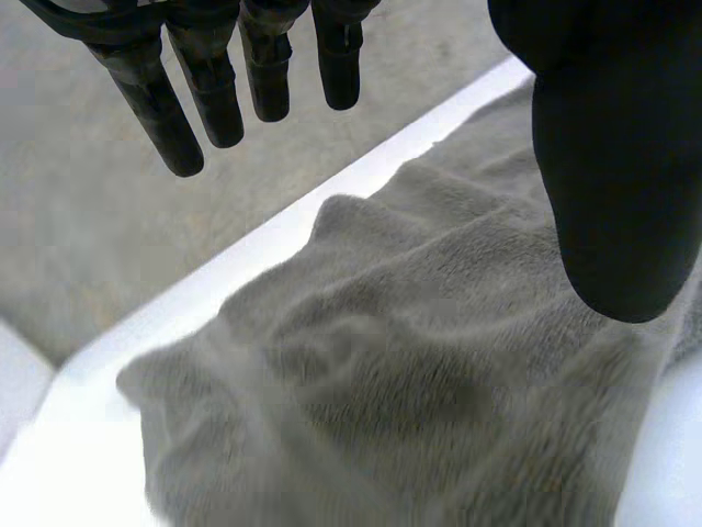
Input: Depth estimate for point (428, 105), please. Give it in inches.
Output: 29.4 in
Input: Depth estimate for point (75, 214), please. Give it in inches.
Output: 22.9 in
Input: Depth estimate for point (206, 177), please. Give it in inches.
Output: 25.0 in
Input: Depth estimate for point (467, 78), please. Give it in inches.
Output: 30.0 in
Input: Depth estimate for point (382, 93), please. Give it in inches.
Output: 27.9 in
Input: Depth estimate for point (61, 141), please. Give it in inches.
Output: 21.8 in
